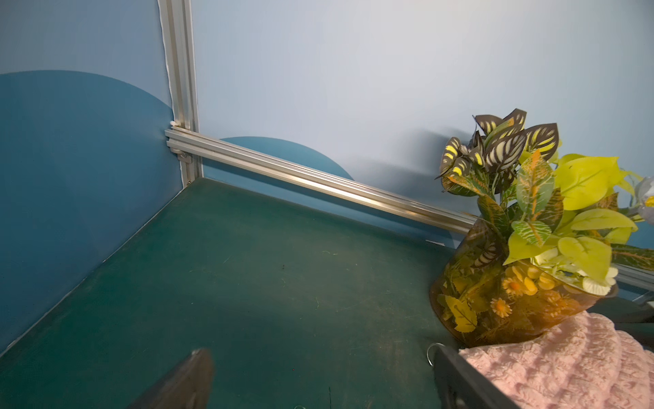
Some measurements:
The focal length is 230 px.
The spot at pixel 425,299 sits 40.1 centimetres from the camera.
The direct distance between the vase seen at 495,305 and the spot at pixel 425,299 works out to 11.0 centimetres.
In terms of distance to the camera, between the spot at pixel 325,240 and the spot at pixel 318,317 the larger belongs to the spot at pixel 325,240.
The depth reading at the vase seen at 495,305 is 30.7 centimetres.
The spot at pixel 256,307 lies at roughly 31.5 centimetres from the camera.
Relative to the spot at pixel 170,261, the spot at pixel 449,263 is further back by 5.6 centimetres.
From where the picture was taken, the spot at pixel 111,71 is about 31.3 centimetres away.
